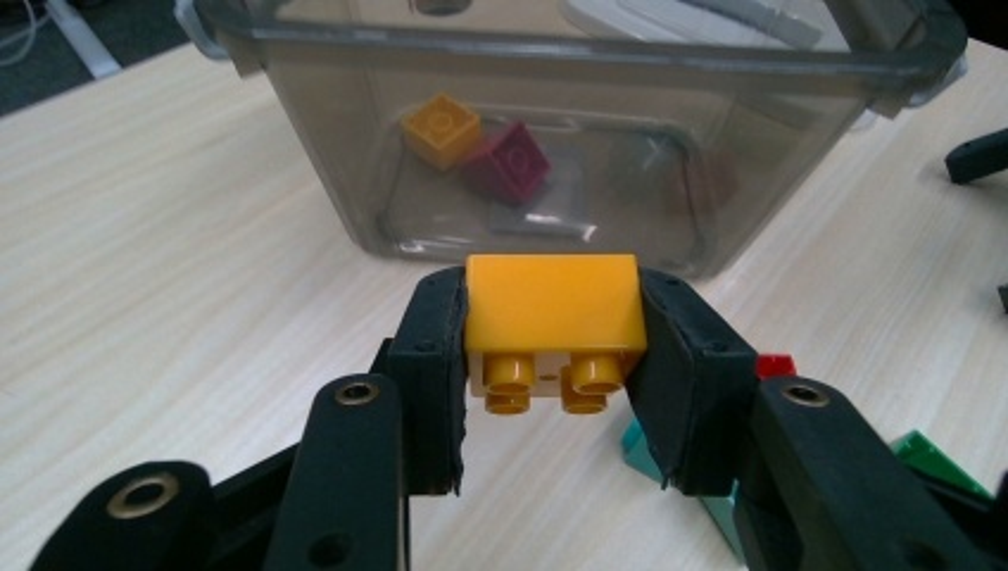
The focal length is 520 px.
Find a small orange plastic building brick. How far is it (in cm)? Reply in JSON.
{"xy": [443, 132], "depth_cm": 18.3}
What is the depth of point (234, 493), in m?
0.063
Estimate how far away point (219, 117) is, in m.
0.327
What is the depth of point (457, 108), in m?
0.172
